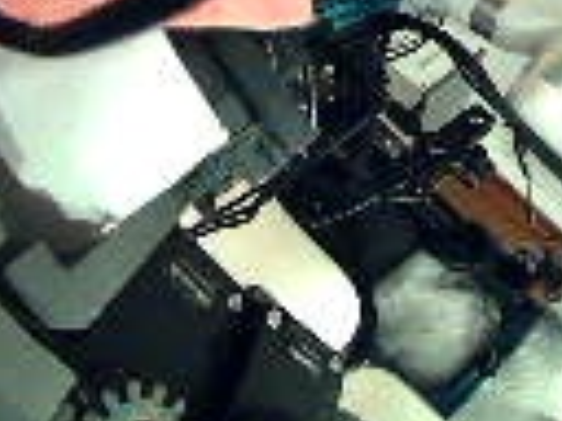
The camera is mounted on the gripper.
The distance between the lens and the point at (529, 32) is 31.0 cm.
The distance between the lens and the point at (331, 265) is 23.5 cm.
The distance between the lens and the point at (384, 322) is 69.5 cm.
The distance between the lens and the point at (414, 287) is 70.3 cm.
The distance between the lens and the point at (546, 59) is 29.4 cm.
The distance between the lens and the point at (489, 287) is 67.0 cm.
